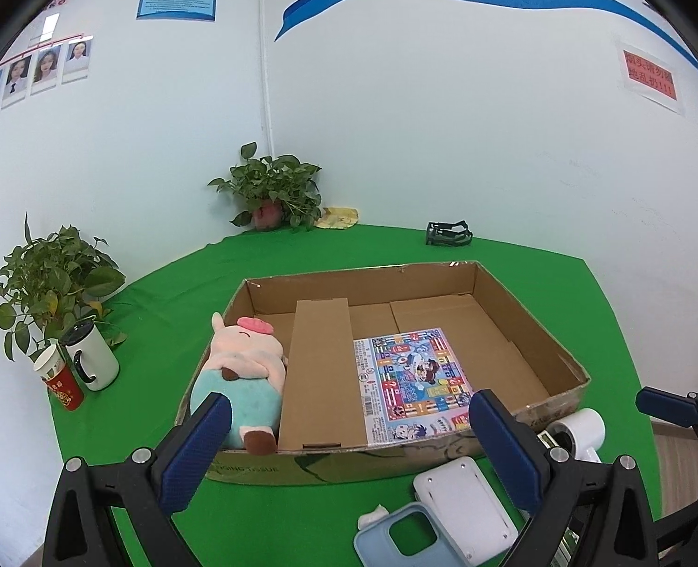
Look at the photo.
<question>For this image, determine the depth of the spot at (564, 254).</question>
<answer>~86.9 cm.</answer>
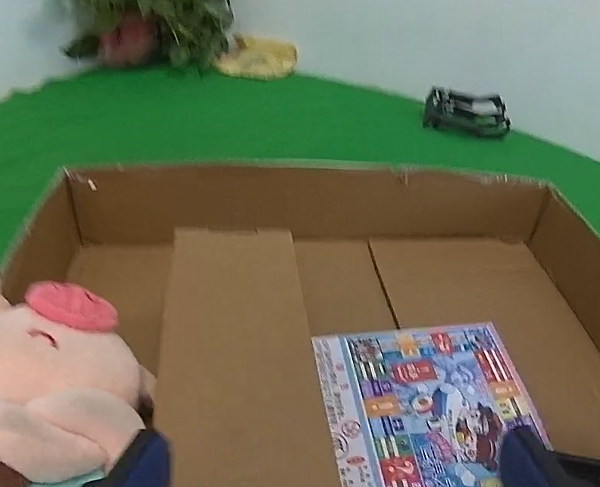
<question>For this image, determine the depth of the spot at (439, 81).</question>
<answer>~96.2 cm.</answer>
